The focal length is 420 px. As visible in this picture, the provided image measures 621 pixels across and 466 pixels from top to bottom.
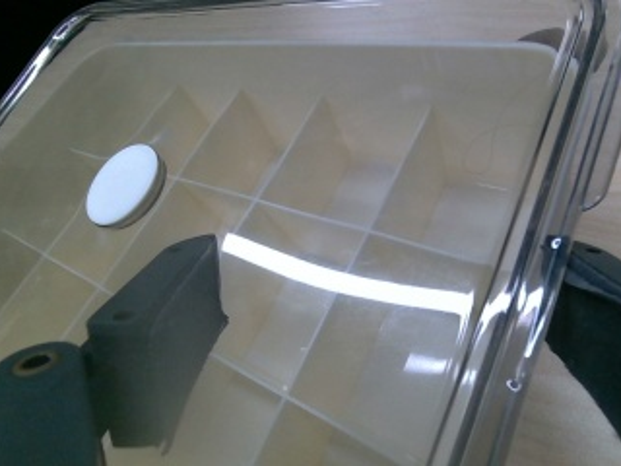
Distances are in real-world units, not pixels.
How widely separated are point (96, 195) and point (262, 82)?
9.8 cm

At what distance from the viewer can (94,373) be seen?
0.223 ft

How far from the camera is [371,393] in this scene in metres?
0.170

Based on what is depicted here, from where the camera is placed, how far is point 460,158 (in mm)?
186

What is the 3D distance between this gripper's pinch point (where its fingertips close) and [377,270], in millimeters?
55

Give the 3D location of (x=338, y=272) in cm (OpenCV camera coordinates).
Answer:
(1.4, 1.9, 20.2)

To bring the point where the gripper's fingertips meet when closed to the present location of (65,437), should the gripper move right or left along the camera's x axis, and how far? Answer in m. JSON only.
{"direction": "left", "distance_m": 0.045}

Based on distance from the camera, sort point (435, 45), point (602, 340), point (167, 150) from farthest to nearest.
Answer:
point (167, 150) → point (435, 45) → point (602, 340)

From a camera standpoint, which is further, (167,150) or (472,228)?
(167,150)

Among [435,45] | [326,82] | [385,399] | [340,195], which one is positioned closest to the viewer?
[435,45]

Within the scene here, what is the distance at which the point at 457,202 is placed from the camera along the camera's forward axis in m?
0.195

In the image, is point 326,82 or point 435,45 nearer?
point 435,45

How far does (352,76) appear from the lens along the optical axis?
0.595ft

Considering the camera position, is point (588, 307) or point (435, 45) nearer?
point (588, 307)

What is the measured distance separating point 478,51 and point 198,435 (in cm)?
19.4

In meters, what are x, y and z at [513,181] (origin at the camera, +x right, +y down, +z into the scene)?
(0.090, -0.023, 0.182)

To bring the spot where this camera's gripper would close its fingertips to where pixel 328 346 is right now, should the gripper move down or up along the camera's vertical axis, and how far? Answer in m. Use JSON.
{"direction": "down", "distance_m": 0.034}

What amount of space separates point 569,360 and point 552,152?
5.0 centimetres

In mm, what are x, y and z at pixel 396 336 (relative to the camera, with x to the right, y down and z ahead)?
(37, 44, 177)

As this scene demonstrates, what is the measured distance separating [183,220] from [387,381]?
0.128 meters

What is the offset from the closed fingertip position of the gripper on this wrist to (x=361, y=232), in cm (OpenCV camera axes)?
(0.3, -0.7, 4.3)

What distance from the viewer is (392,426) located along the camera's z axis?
16.0cm

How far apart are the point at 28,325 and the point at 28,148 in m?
0.106

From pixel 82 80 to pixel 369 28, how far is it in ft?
0.644

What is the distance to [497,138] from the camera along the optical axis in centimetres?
16.6

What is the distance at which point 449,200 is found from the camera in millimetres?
197

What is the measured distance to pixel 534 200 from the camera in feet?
0.318
